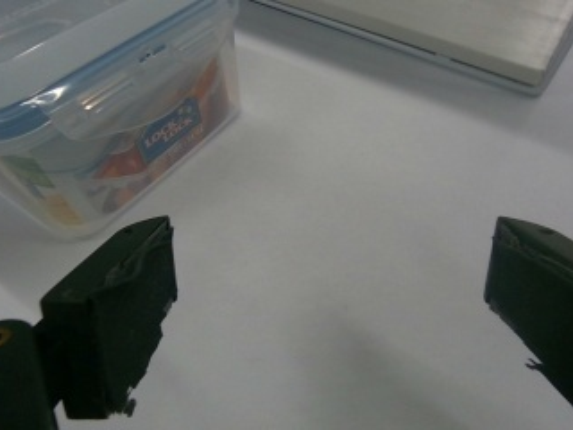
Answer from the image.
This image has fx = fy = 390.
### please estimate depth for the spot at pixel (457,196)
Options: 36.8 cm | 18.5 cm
18.5 cm

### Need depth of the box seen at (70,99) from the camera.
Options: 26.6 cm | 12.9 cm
12.9 cm

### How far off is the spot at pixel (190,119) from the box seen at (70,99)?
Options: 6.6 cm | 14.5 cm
6.6 cm

